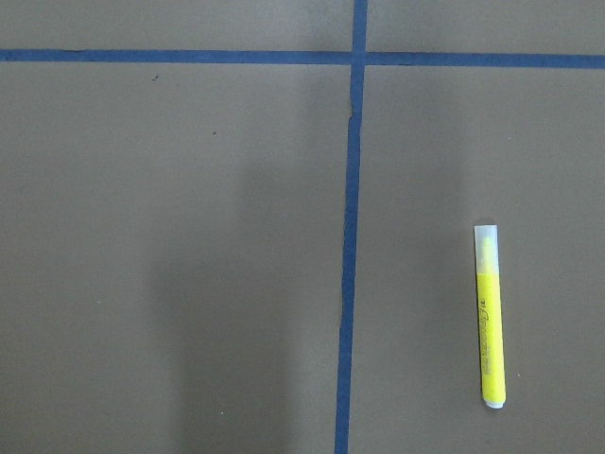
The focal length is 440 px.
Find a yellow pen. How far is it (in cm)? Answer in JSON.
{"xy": [486, 234], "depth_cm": 32.3}
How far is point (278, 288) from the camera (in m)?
0.340
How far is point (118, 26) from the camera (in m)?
0.350
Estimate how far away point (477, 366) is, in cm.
32.9
